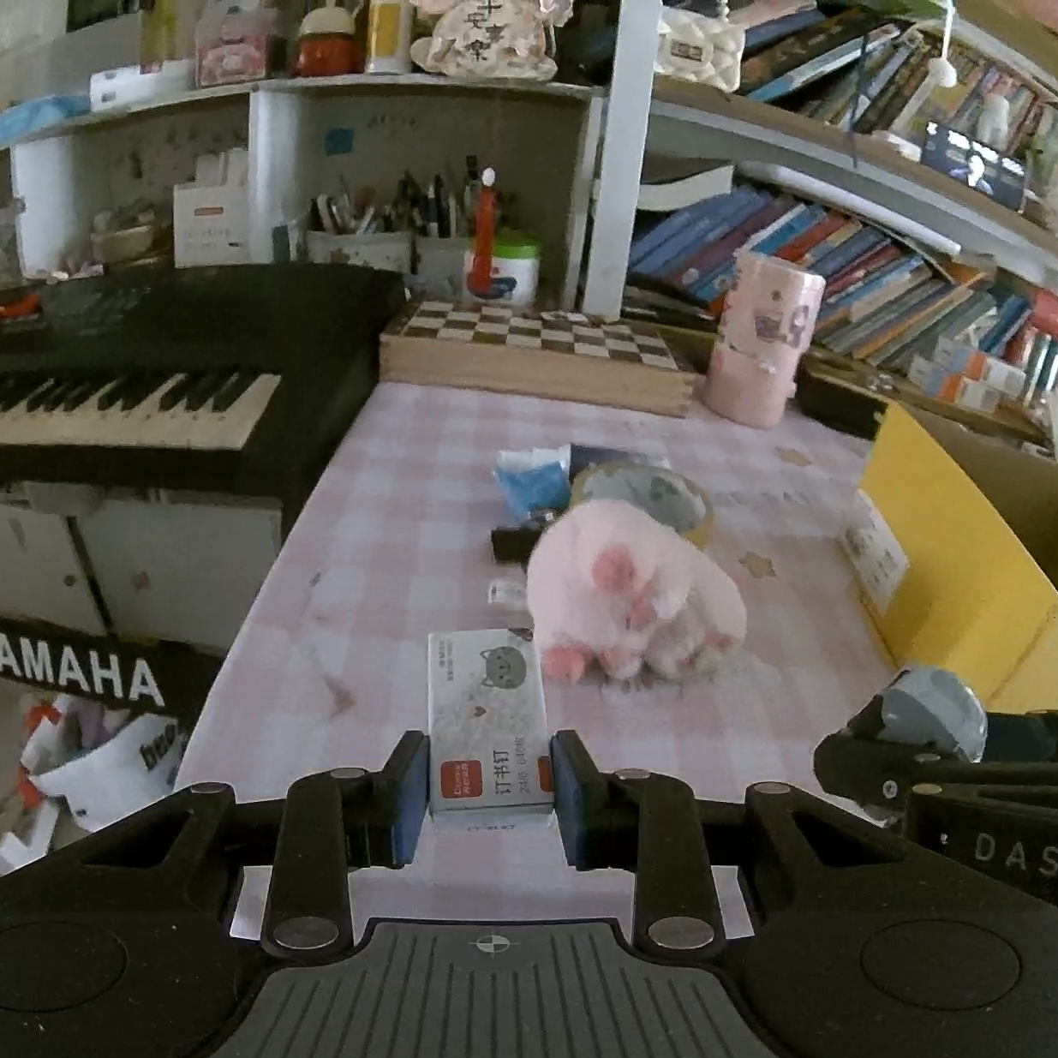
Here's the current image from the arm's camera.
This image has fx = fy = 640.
Operator: What gripper opening do I need for the pink plush at x=630, y=600 in centimetres? Answer in a sentence.
Robot: The breadth of the pink plush at x=630, y=600 is about 10.0 cm.
Operator: What's the 3D distance the staple box at x=490, y=729 to the pink plush at x=630, y=600 in centimetres? Answer in a sentence.
Robot: The actual distance between the staple box at x=490, y=729 and the pink plush at x=630, y=600 is close to 13.6 cm.
Operator: At what distance from the camera does the staple box at x=490, y=729 appear in centimetres? Answer in a sentence.
Robot: By my estimate, the staple box at x=490, y=729 is 15.1 cm from the camera.
Operator: How far is the pink plush at x=630, y=600 from me, looking through this camera in centimetres? Answer in a sentence.
Robot: The pink plush at x=630, y=600 appears at a camera distance of 27.0 cm.
